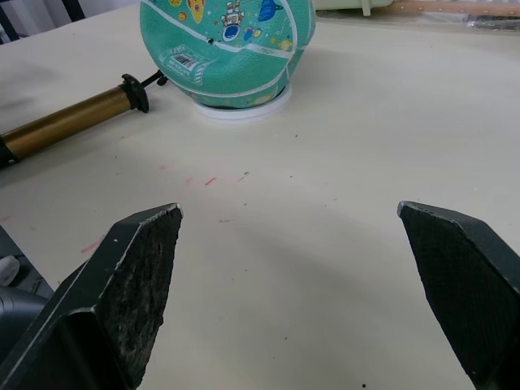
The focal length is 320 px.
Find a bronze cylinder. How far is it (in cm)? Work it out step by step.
Pixel: (29, 138)
Endpoints: (8, 148), (126, 95)
Apparent size = √((126 - 8)² + (148 - 95)²) = 129 px
Physical size ≈ 12.9 cm
Depth = focal length × physical size / apparent size = 320 × 12.9 / 129 = 32.0 cm
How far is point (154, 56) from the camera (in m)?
0.308
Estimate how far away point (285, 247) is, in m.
0.201
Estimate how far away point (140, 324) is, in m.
0.069
